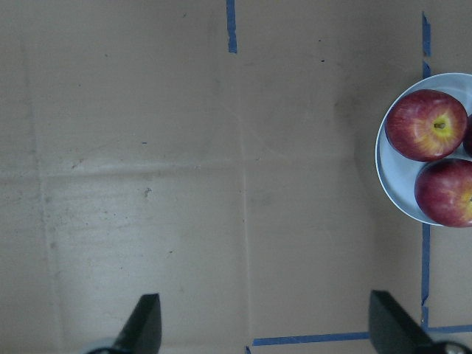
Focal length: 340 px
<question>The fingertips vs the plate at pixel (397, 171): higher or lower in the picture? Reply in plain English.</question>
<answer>In the picture, the fingertips appear lower than the plate at pixel (397, 171).</answer>
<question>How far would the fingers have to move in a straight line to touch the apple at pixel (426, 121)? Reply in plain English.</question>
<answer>The apple at pixel (426, 121) sits 11.5 in from the gripper's fingertips.</answer>
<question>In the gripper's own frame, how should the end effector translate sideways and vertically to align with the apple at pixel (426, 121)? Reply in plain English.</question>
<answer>The in-plane displacement from the gripper axis to the apple at pixel (426, 121) amounts to 7.2 in right and 3.8 in up.</answer>
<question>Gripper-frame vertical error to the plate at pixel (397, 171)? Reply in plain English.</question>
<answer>For the arm to point straight at the plate at pixel (397, 171), its up/down shift in gripper coordinates is 1.5 in up.</answer>
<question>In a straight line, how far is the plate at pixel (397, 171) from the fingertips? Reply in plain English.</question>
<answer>The separation between the fingertips and the plate measures 12.9 in.</answer>
